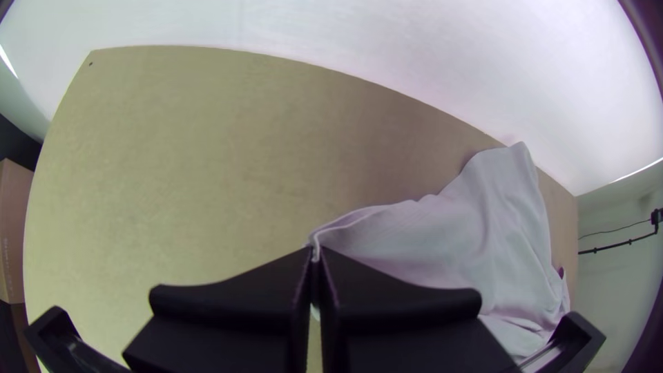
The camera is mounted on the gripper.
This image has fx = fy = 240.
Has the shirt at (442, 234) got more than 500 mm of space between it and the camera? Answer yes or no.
No
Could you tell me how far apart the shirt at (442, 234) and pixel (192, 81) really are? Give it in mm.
294
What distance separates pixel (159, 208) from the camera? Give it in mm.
167
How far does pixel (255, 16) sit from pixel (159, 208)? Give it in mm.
211
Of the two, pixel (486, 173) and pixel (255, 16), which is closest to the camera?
pixel (255, 16)
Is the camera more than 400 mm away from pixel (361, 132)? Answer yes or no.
No
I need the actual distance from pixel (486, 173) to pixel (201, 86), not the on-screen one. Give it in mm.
355
